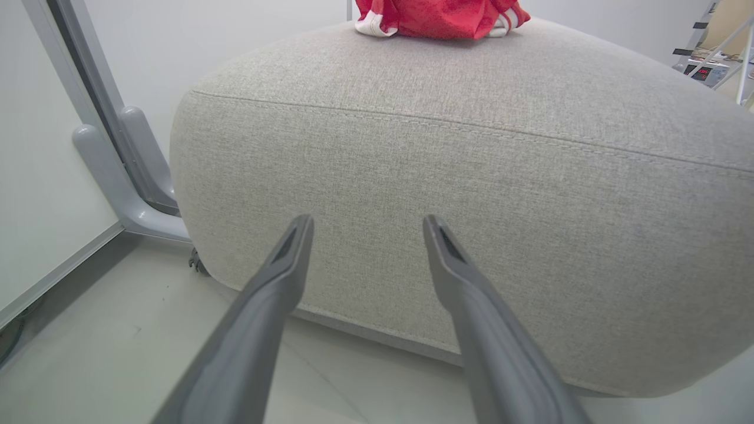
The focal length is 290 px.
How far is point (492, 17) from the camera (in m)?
0.269
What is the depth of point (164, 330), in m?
0.408
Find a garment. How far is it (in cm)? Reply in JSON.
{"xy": [475, 19], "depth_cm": 25.1}
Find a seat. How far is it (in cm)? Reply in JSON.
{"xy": [532, 134], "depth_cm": 18.5}
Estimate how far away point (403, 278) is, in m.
0.241
